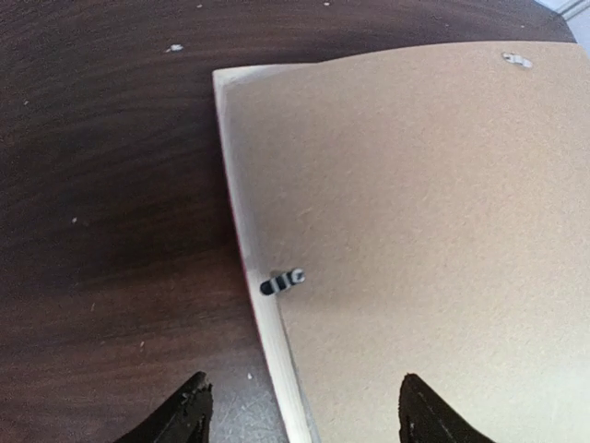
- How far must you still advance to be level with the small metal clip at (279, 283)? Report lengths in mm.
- 68 millimeters more.
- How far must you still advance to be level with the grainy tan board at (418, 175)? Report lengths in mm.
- 97 millimeters more.
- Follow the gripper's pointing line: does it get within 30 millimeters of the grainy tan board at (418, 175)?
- no
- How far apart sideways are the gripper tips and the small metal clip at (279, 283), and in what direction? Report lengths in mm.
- Maybe 13 millimeters left.
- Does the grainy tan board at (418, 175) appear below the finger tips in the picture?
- No.
